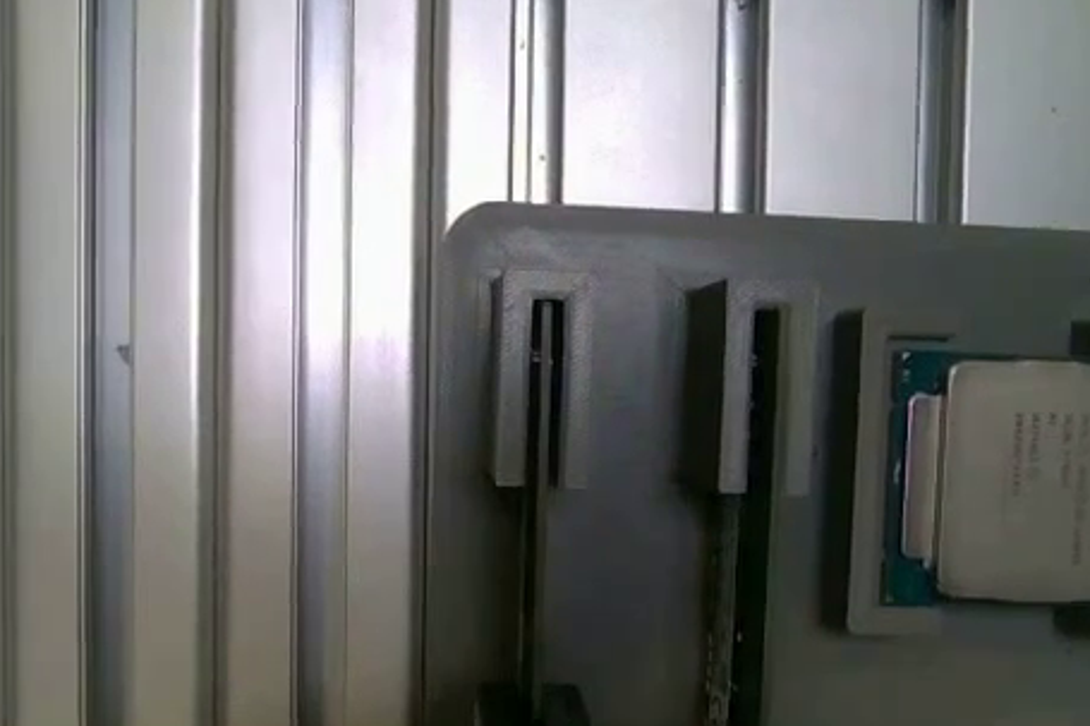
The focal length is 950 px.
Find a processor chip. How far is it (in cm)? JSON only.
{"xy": [1033, 482], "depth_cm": 16.3}
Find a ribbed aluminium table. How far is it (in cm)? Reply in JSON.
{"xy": [53, 439], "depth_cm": 17.7}
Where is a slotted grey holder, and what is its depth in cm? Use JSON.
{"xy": [638, 557], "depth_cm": 17.4}
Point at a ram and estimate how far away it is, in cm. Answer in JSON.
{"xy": [530, 557], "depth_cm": 16.8}
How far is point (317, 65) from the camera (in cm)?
18.1
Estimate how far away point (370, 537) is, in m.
0.180
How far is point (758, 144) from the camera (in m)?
0.182
